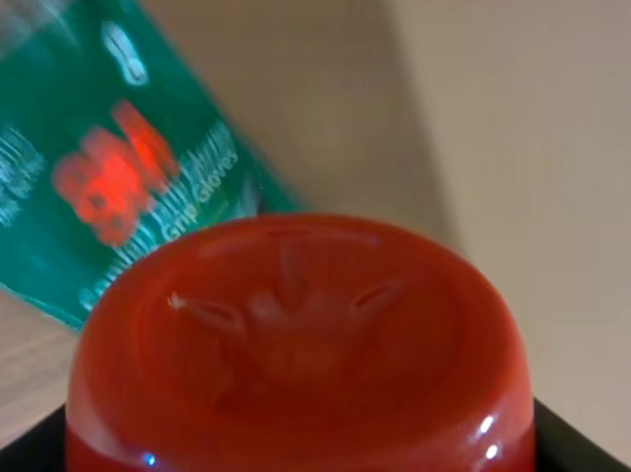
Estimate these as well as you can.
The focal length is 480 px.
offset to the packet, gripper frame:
10.4 cm left; 0.2 cm up; 12.7 cm forward
